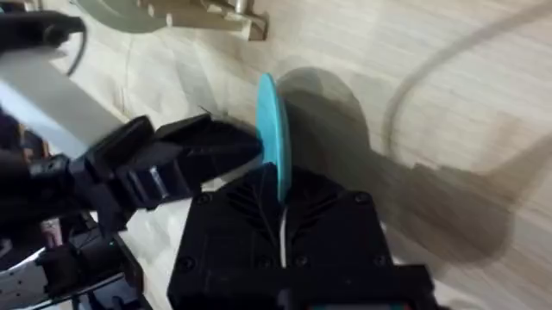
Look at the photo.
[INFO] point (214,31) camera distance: 28.9 centimetres
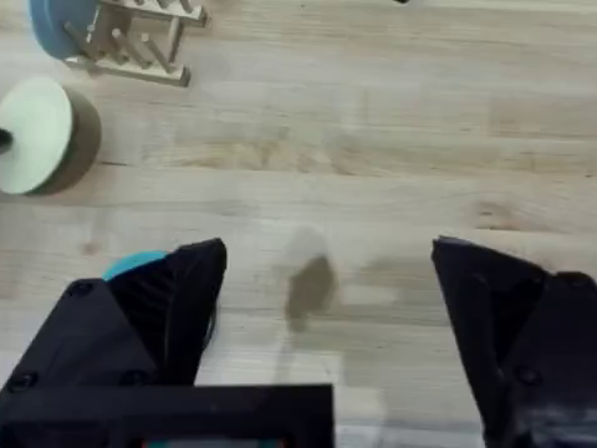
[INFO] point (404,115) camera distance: 43.7 centimetres
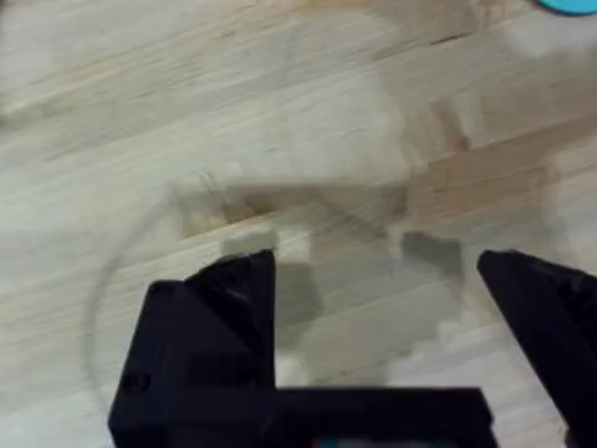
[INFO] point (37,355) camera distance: 34.3 centimetres
